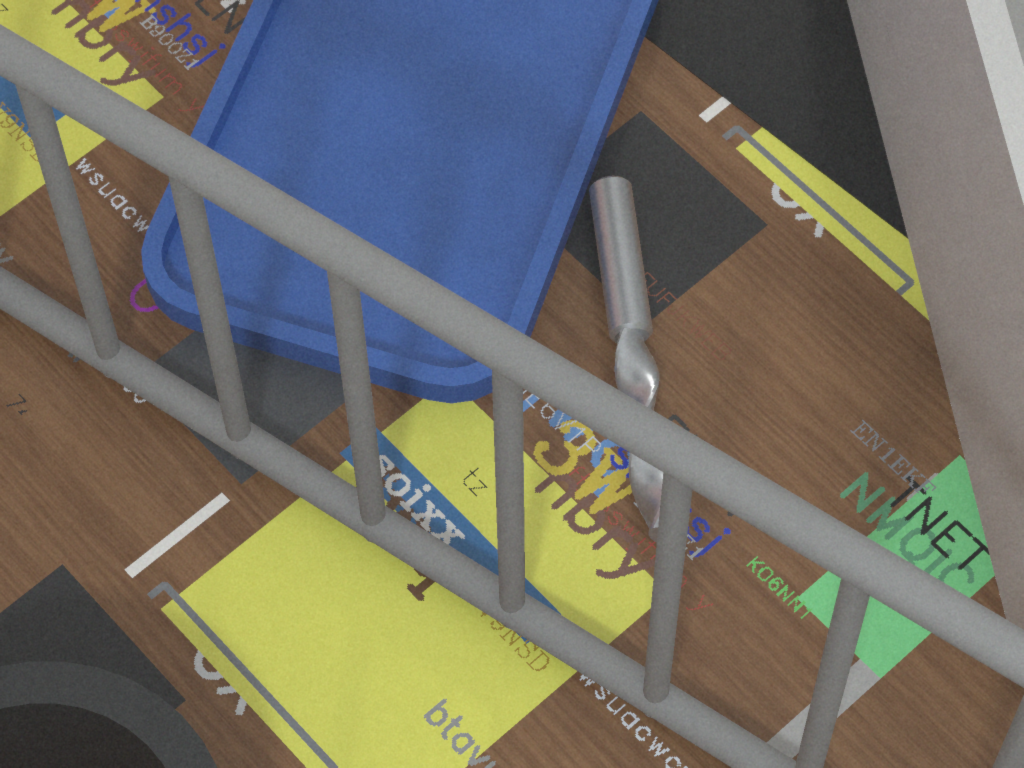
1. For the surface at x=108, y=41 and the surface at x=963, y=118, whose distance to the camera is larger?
The surface at x=108, y=41.
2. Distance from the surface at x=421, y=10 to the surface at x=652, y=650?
About 239 millimeters.
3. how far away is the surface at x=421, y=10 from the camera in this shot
About 833 millimeters.
